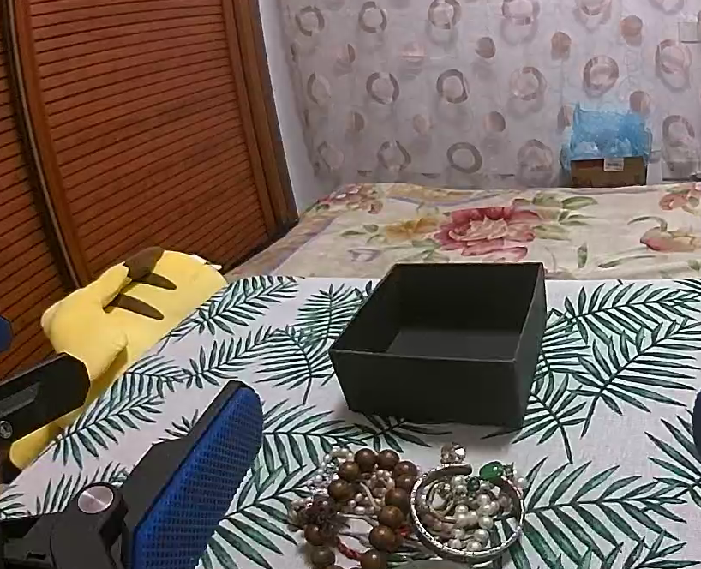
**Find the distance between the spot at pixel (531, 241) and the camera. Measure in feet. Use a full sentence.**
Relative to the camera, the spot at pixel (531, 241) sits at a depth of 4.0 feet.

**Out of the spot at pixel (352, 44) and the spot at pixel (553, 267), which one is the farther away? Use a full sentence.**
Out of the spot at pixel (352, 44) and the spot at pixel (553, 267), the one further from the camera is the spot at pixel (352, 44).

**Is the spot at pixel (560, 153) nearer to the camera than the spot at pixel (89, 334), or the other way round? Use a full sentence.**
Of the spot at pixel (89, 334) and the spot at pixel (560, 153), the lower depth value goes to the spot at pixel (89, 334).

